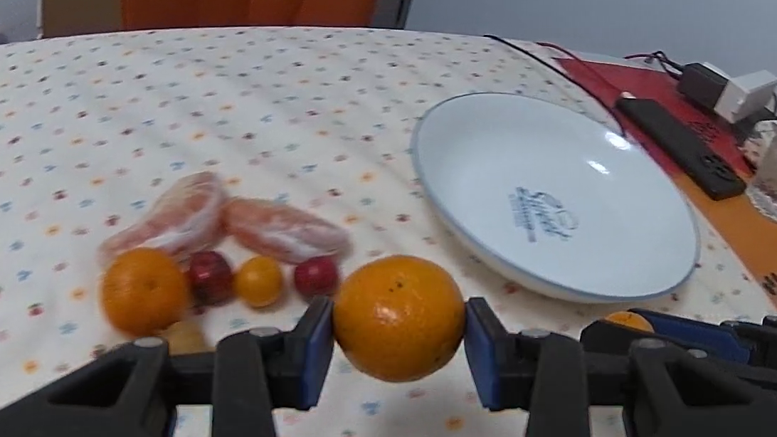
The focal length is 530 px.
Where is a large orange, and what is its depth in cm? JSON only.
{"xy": [398, 311], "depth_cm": 13.6}
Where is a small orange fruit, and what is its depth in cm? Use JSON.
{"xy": [145, 292], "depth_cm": 20.8}
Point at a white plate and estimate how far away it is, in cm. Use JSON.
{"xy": [560, 205], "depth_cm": 37.2}
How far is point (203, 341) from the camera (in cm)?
21.3
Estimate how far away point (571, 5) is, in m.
1.240
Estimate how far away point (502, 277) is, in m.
0.308
